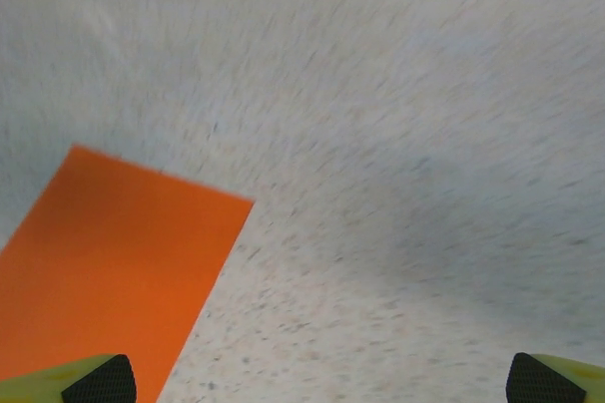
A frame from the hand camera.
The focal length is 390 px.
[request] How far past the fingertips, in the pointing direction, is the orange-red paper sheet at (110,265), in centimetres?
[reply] Roughly 18.2cm ahead of the tips.
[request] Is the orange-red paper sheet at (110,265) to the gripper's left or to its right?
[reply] Hmm, left.
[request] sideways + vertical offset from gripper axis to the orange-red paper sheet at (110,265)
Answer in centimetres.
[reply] Move the gripper 15.7cm left and 8.2cm down.
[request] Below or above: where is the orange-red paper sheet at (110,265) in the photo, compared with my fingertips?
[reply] The orange-red paper sheet at (110,265) appears above the fingertips in the photo.
